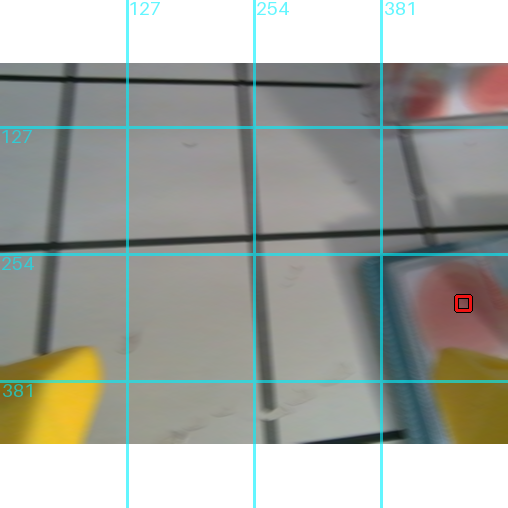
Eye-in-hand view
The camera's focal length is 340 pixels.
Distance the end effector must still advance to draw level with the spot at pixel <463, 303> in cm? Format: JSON {"answer_cm": 7.2}
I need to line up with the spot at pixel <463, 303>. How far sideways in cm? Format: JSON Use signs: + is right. {"right_cm": 10.3}
